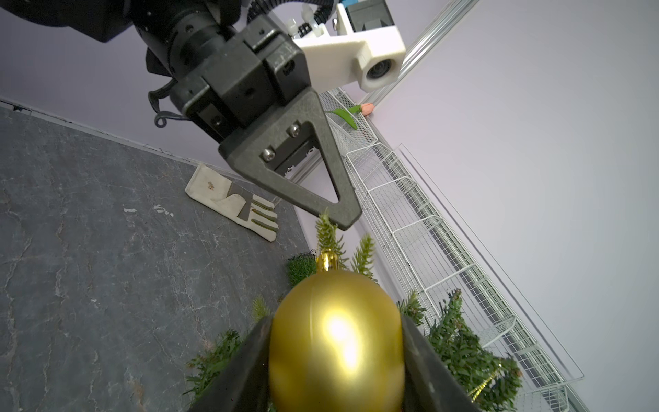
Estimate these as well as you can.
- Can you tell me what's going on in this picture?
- A tilted view shows a gold bauble held up close to the camera, with a dark robotic gripper above it, green artificial-looking foliage around it, and a white wire rack against a pale wall.
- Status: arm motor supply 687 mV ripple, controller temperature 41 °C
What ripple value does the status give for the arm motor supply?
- 687 mV
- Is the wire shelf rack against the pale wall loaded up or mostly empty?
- The wire rack looks mostly empty.
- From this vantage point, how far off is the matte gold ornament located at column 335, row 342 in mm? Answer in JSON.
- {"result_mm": 72}
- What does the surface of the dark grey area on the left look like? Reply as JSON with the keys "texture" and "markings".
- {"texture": "mottled, stone-like", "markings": "fine lighter veins and small pale specks"}
